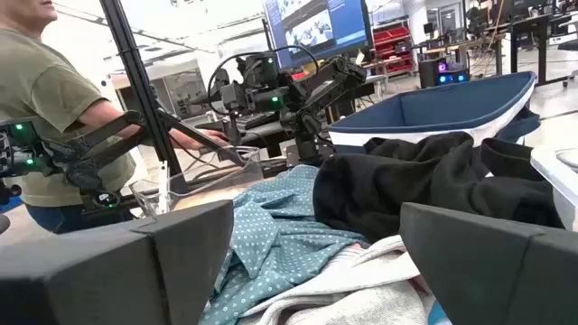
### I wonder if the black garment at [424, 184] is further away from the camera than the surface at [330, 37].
no

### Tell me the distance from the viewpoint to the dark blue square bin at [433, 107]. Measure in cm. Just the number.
65.0

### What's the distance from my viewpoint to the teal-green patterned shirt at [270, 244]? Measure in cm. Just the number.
31.4

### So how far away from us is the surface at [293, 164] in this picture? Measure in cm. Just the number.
78.1

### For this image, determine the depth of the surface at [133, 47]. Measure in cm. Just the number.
70.5

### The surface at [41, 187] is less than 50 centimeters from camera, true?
no

